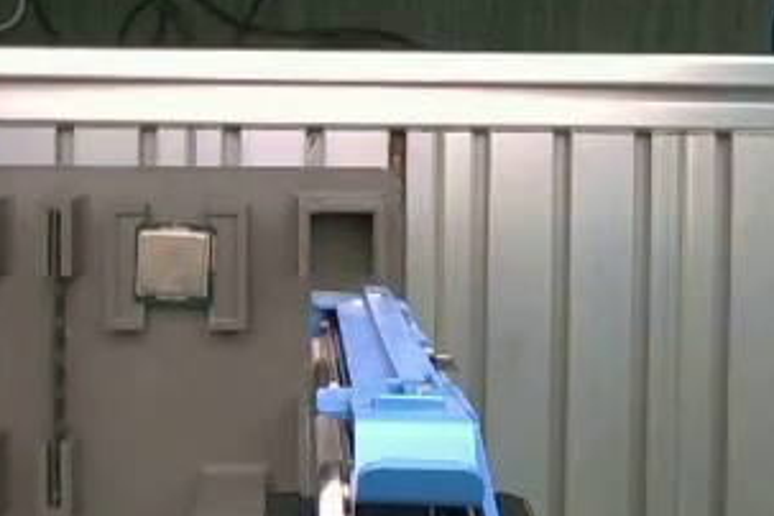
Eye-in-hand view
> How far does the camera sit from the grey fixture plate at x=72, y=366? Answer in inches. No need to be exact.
around 19 in
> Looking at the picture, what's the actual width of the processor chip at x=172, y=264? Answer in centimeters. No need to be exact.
around 3 cm
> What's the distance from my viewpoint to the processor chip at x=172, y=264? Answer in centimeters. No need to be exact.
around 47 cm
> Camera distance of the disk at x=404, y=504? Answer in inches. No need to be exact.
around 5 in
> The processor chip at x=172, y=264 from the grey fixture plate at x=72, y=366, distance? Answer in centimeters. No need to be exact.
around 7 cm
